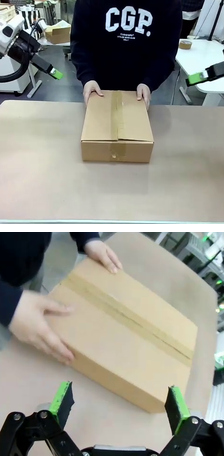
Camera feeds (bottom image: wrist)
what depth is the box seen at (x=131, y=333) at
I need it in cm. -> 35.5 centimeters, roughly.
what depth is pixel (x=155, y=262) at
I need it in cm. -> 67.7 centimeters, roughly.
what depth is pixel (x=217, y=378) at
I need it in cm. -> 70.0 centimeters, roughly.
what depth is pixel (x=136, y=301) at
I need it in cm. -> 39.7 centimeters, roughly.
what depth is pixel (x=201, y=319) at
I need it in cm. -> 63.5 centimeters, roughly.
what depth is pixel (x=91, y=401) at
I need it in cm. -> 37.7 centimeters, roughly.
